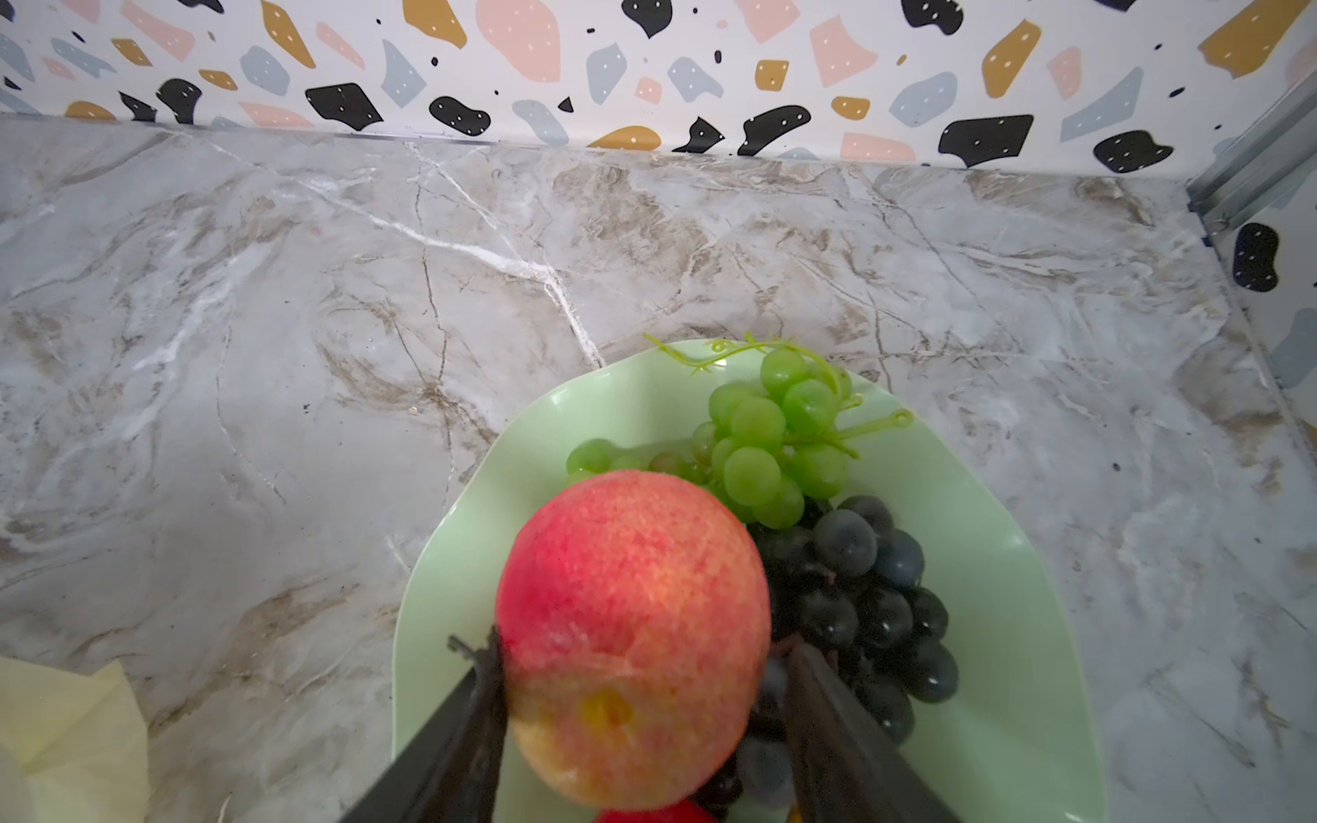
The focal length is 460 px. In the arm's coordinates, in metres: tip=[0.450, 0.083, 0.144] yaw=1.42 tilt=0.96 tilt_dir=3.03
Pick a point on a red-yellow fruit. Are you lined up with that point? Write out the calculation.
Red-yellow fruit: pixel (627, 605)
Spot straight below the gripper: (651, 672)
Gap right in the picture ~ -0.003 m
Gap up in the picture ~ 0.010 m
Picture right, in the arm's axes = (cos(yaw), sin(yaw)) = (cos(1.42), sin(1.42)) = (0.150, 0.989)
Picture up, in the arm's axes = (-sin(yaw), cos(yaw)) = (-0.989, 0.150)
Move = gap right * picture right + gap up * picture up = -0.003 * (0.150, 0.989) + 0.010 * (-0.989, 0.150) = (-0.010, -0.001) m
New position = tip + move = (0.450, 0.083) + (-0.010, -0.001) = (0.440, 0.082) m
Distance to move = sqrt((-0.010)**2 + (-0.001)**2) = 0.010 m
Lined up (within 0.02 m)? 0.010 < 0.02, so yes
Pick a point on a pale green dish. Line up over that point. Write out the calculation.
Pale green dish: pixel (999, 605)
Spot straight below the gripper: (651, 672)
Gap right in the picture ~ 0.120 m
Gap up in the picture ~ 0.020 m
Picture right, in the arm's axes = (cos(yaw), sin(yaw)) = (cos(1.42), sin(1.42)) = (0.150, 0.989)
Picture up, in the arm's axes = (-sin(yaw), cos(yaw)) = (-0.989, 0.150)
Move = gap right * picture right + gap up * picture up = 0.120 * (0.150, 0.989) + 0.020 * (-0.989, 0.150) = (-0.002, 0.122) m
New position = tip + move = (0.450, 0.083) + (-0.002, 0.122) = (0.448, 0.205) m
Distance to move = sqrt((-0.002)**2 + 0.122**2) = 0.122 m
Lined up to begin with (within 0.02 m)? 0.122 >= 0.02, so no
